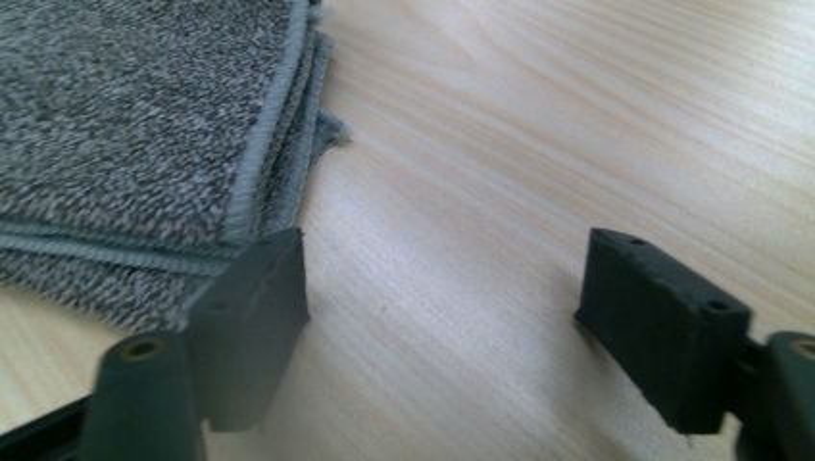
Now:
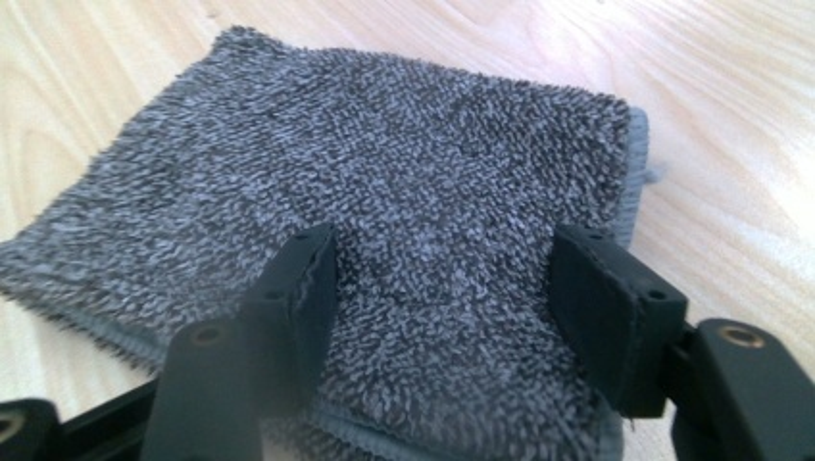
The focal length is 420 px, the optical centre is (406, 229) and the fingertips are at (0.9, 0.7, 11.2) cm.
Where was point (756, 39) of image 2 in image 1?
out of view
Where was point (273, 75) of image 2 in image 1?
out of view
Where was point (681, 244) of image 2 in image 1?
[380, 87]
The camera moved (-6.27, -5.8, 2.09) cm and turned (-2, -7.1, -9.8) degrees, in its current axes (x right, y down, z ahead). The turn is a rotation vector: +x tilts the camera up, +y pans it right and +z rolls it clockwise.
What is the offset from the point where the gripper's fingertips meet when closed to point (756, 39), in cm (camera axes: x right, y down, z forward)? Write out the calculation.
Same point in image 1: out of view, so can't triangulate
Depth ≈ 15.9 cm
Right of the camera ≈ 13.4 cm
Down from the camera ≈ -7.3 cm
From the fingertips = (right, down, depth) - fingertips = (13.4, -7.3, 15.9) - (0.9, 0.7, 11.2) = (12.5, -8.0, 4.7) cm
Between the fingers? no
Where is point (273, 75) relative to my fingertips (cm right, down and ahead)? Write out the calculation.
Same point in image 1: out of view, so can't triangulate
Depth ≈ 12.6 cm
Right of the camera = (x - centre x) × depth / focal length = (273 - 406) × 12.6 / 420 = -4.0 cm
Down from the camera = (y - centre y) × depth / focal length = (75 - 229) × 12.6 / 420 = -4.6 cm
From the fingertips = (right, down, depth) - fingertips = (-4.0, -4.6, 12.6) - (0.9, 0.7, 11.2) = (-4.9, -5.3, 1.4) cm
Between the fingers? no
